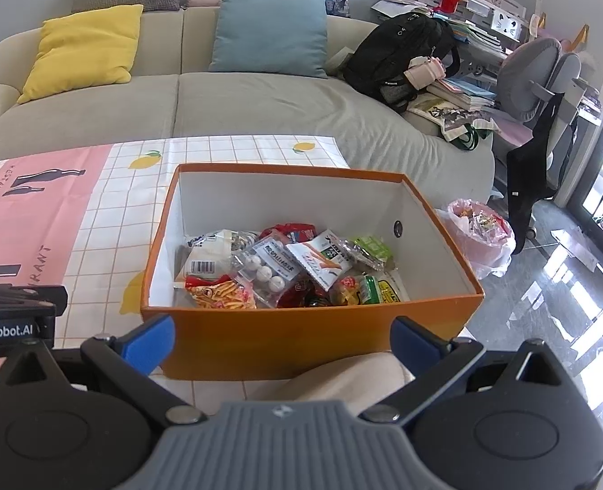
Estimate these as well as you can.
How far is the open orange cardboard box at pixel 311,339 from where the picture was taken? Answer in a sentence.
The estimated depth of the open orange cardboard box at pixel 311,339 from the camera is 26.3 centimeters.
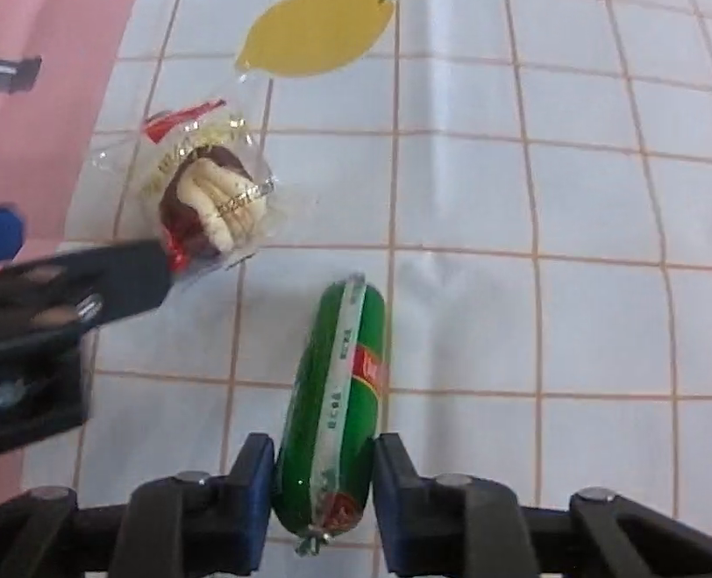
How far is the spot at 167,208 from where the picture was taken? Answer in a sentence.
The estimated depth of the spot at 167,208 from the camera is 19.9 centimeters.
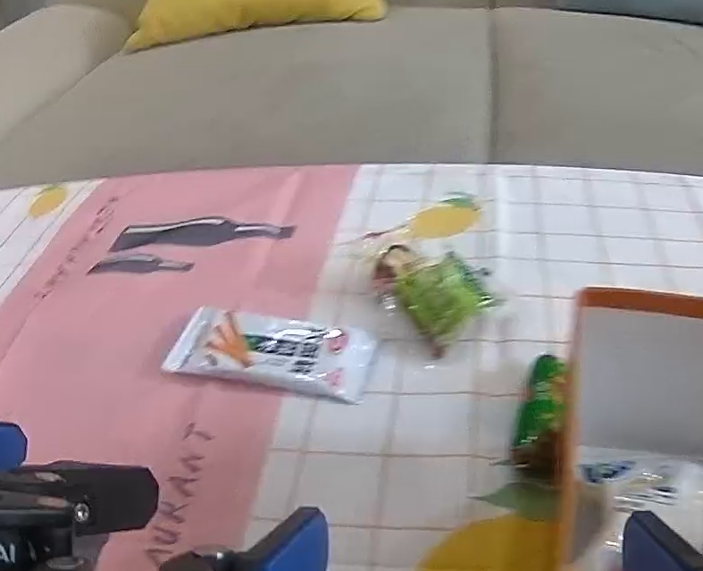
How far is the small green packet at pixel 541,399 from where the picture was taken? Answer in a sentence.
The estimated depth of the small green packet at pixel 541,399 from the camera is 36.1 centimeters.
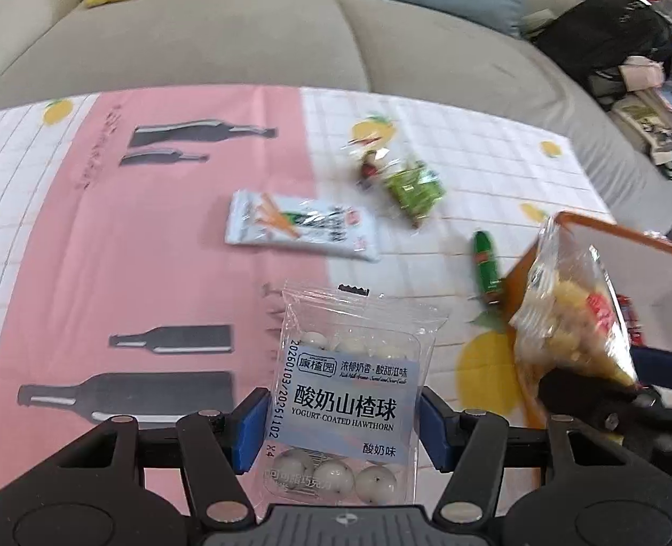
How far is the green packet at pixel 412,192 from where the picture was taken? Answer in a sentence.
The estimated depth of the green packet at pixel 412,192 from the camera is 38.6 centimeters.
